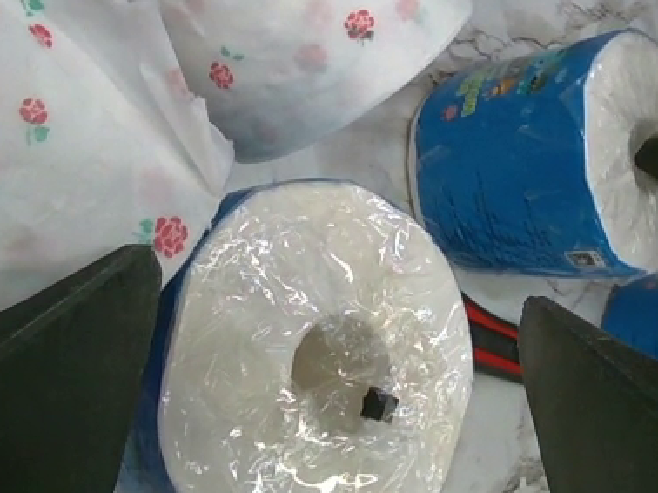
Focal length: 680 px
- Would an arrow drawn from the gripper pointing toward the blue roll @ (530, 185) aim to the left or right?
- Right
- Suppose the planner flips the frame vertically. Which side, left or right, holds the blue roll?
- Right
